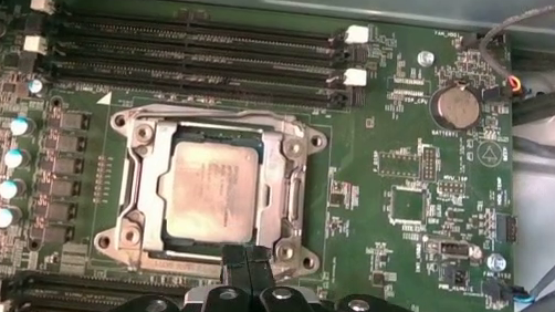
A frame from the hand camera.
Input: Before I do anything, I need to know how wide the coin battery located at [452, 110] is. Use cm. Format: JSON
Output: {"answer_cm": 2.3}
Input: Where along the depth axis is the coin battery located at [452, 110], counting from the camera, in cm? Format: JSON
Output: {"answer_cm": 20.7}
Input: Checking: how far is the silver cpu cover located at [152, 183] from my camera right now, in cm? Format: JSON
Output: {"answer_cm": 19.8}
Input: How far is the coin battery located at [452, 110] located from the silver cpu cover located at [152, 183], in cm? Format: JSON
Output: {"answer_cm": 14.5}
